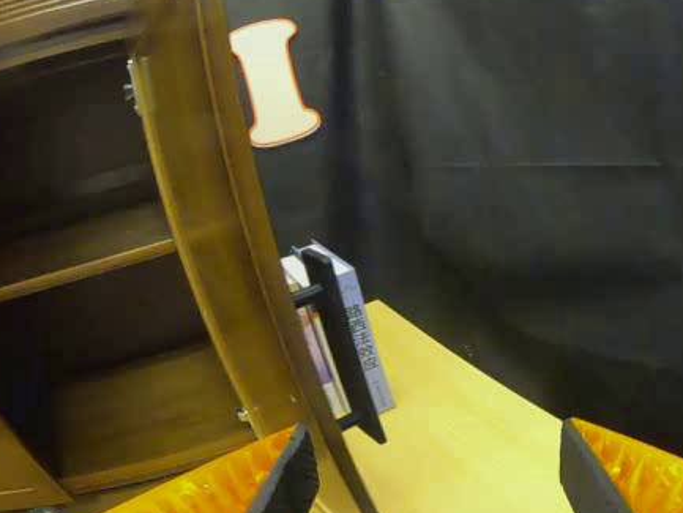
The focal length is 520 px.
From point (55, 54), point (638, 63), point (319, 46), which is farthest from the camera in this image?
point (319, 46)

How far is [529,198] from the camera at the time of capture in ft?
2.514

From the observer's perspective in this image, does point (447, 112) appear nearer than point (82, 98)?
No

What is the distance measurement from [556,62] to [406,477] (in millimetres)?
691

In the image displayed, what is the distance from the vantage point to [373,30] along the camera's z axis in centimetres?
103.8

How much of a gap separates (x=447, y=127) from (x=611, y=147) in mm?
351

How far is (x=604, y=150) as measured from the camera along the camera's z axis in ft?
2.040

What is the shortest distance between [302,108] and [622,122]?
0.726 m

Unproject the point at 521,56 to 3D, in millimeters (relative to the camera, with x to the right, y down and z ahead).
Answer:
(279, -361, 706)

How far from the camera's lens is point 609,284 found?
26.54 inches

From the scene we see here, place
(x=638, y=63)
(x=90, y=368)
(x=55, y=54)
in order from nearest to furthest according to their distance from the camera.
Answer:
(x=55, y=54)
(x=638, y=63)
(x=90, y=368)

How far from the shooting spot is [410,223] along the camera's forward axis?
1.108 metres

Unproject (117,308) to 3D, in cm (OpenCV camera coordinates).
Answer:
(-36.8, 10.2, 76.6)

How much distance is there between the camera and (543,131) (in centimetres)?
70.8

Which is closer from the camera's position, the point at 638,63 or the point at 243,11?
the point at 638,63

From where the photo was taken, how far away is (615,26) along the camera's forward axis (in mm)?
544

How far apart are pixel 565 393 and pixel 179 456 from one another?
65.6 cm

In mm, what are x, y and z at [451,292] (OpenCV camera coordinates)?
(234, 91, 1062)

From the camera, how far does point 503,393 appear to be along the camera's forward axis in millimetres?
658

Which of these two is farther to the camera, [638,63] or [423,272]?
[423,272]

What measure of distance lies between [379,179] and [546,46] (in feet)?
1.884

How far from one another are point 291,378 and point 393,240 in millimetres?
967

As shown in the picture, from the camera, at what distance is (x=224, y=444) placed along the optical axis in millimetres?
536
